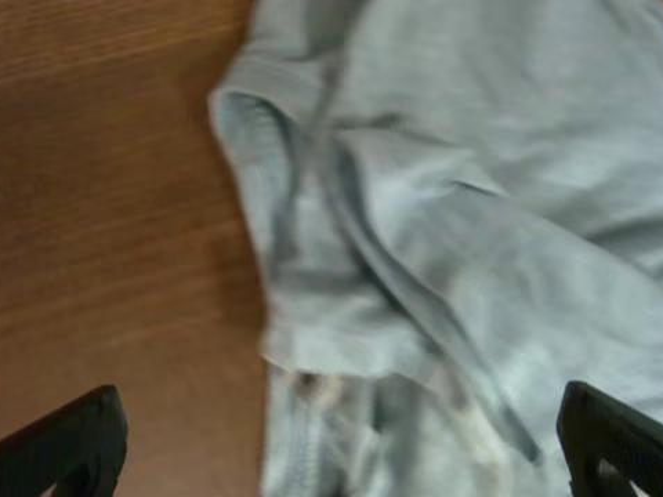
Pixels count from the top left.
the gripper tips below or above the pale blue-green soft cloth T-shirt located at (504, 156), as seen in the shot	below
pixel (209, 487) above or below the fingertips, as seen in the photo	below
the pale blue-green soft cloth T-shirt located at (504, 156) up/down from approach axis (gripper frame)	up by 2.8 centimetres
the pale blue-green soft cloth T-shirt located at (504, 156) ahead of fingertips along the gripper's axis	10.1 centimetres
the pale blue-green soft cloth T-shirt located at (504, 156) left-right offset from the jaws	right by 6.3 centimetres
